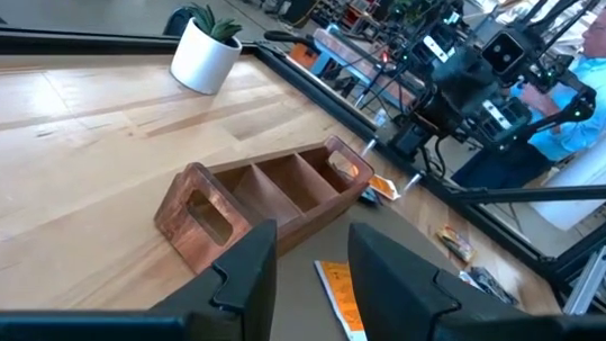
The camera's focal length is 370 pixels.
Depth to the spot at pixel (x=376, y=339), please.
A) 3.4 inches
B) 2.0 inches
A
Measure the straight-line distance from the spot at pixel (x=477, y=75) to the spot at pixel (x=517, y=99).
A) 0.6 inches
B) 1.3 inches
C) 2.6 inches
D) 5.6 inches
C
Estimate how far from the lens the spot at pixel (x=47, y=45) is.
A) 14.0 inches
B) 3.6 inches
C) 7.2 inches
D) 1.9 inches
A
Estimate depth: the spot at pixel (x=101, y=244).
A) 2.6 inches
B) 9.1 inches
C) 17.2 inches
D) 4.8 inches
B
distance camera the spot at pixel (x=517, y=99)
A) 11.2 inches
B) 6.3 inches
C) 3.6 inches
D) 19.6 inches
D
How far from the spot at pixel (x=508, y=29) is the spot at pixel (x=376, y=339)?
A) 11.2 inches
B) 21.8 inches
B
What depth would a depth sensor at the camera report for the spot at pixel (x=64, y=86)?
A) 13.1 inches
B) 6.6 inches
A
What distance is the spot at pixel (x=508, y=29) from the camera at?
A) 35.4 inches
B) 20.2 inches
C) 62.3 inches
B
